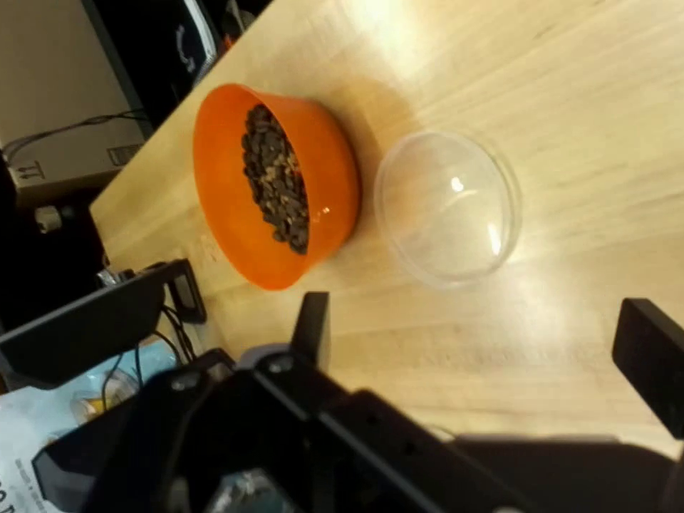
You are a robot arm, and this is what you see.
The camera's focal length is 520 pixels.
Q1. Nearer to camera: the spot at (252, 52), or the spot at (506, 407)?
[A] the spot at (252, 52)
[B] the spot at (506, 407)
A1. B

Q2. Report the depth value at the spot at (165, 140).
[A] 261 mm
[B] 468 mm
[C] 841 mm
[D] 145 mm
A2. B

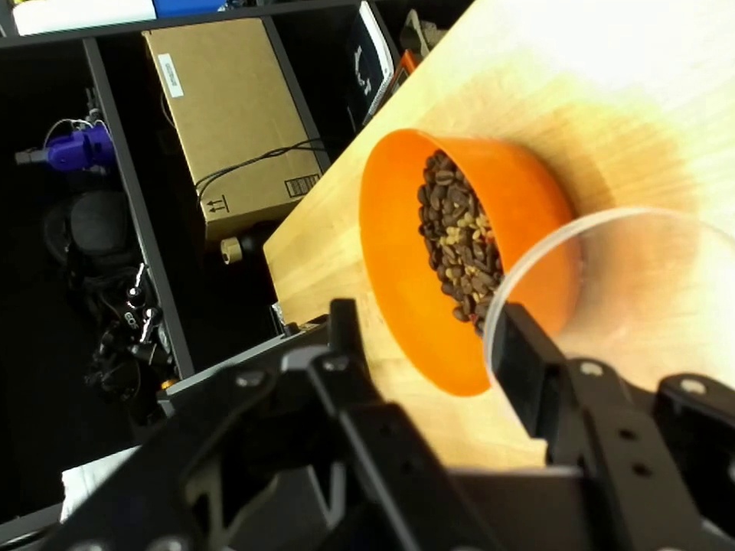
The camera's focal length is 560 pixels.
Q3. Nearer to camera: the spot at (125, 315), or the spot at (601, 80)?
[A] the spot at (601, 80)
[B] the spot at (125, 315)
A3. A

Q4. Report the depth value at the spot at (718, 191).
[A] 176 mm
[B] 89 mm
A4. A

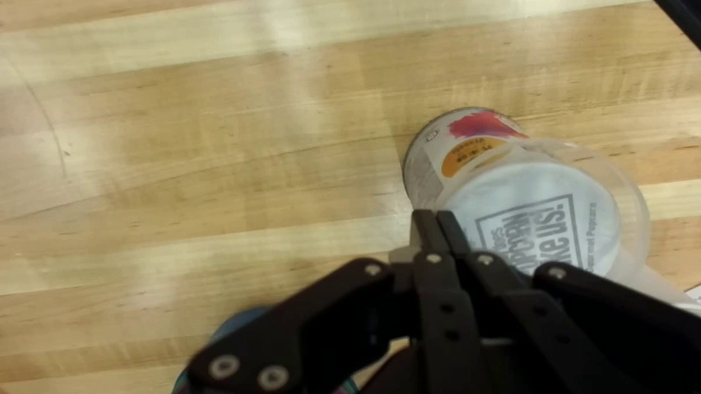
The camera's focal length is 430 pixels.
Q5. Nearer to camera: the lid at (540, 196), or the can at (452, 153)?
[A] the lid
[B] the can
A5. A

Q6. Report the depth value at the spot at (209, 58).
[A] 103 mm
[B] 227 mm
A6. B

